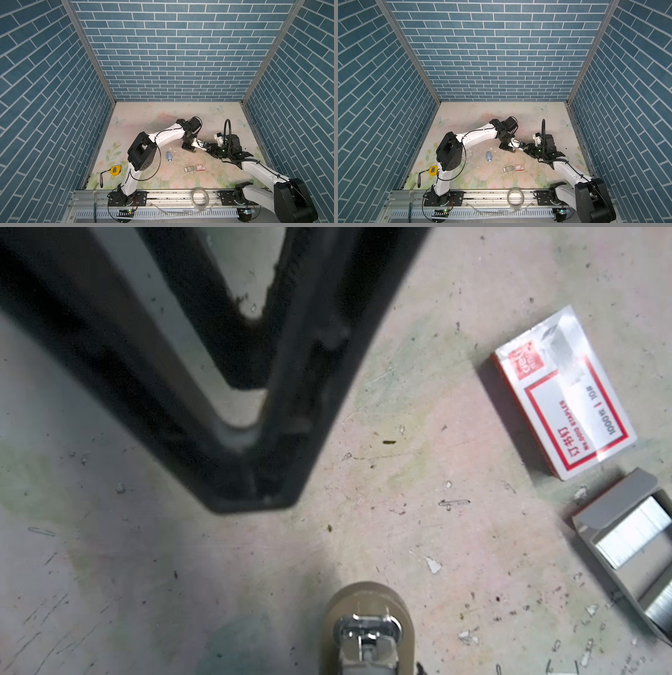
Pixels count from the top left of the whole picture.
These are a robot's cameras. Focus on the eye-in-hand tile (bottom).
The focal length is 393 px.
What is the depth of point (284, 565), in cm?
16.6
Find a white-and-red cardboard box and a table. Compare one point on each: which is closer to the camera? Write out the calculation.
White-and-red cardboard box: at (568, 403), depth ~ 14.1 cm
Table: at (0, 575), depth ~ 17.6 cm
Comparison: 14.1 < 17.6
Answer: white-and-red cardboard box
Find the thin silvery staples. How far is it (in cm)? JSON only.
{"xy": [632, 539], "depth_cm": 15.0}
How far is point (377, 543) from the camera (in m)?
0.163
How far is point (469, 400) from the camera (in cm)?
15.6
